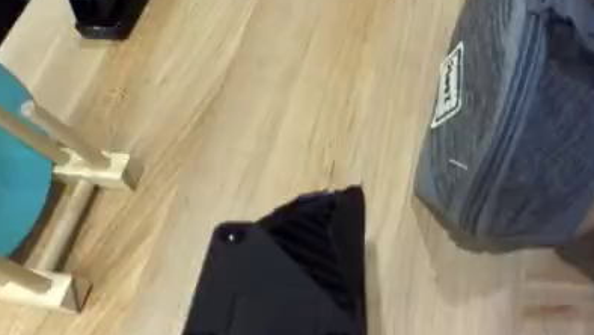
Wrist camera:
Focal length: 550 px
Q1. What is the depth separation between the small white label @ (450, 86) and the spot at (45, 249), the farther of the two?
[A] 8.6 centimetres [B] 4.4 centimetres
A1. [A]

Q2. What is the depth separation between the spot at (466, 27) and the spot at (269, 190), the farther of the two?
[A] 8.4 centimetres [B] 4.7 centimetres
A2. [A]

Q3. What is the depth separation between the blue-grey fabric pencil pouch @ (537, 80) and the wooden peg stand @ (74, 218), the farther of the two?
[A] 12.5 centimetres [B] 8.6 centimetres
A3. [A]

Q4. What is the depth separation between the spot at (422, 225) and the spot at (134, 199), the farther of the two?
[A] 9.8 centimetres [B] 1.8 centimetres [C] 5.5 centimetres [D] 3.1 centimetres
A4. [C]

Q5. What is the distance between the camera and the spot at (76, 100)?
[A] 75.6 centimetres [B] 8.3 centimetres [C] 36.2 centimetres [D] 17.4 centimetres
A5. [C]

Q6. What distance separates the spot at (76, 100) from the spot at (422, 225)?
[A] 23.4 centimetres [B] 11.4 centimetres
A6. [A]

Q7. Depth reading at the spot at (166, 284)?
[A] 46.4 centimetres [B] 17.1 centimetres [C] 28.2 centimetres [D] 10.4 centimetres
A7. [C]

